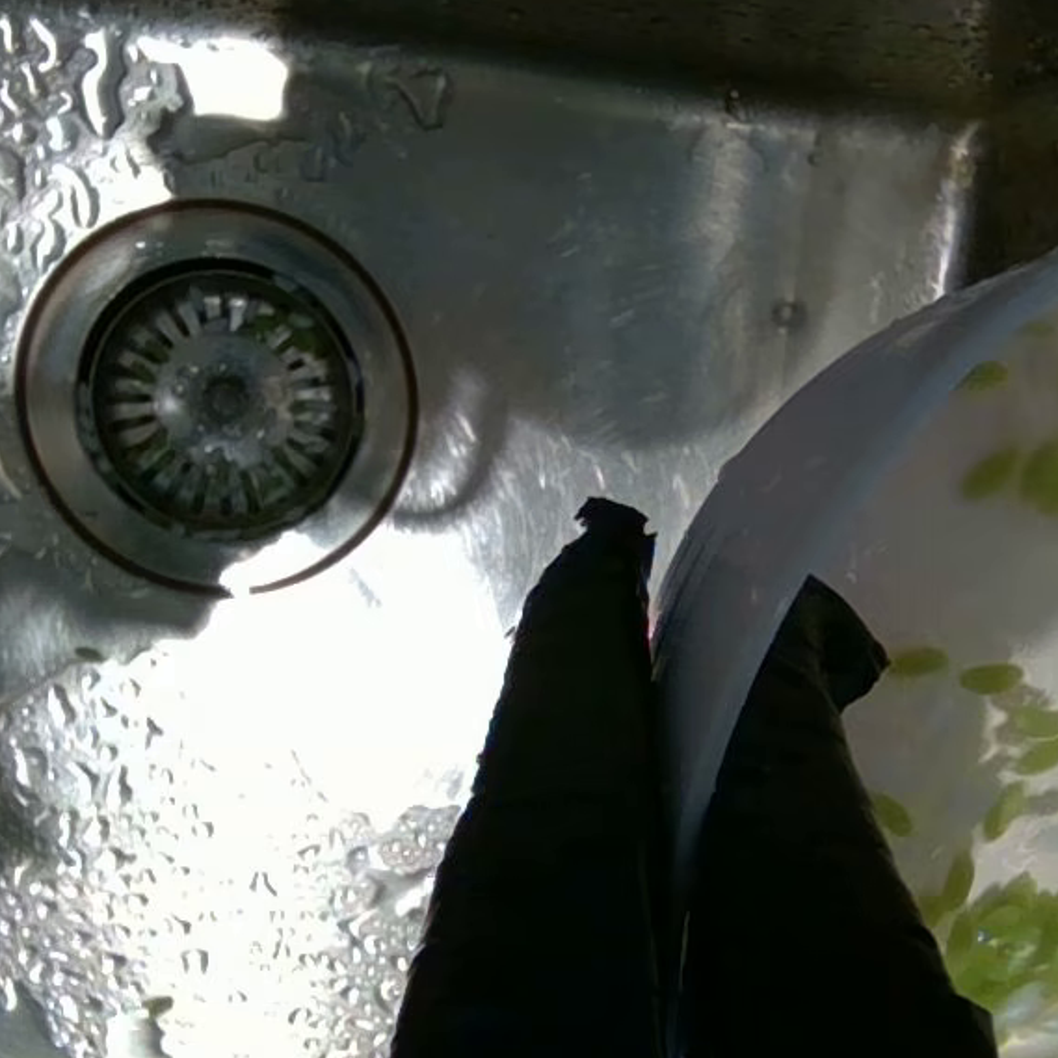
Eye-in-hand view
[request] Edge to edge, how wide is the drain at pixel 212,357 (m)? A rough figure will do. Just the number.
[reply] 0.12
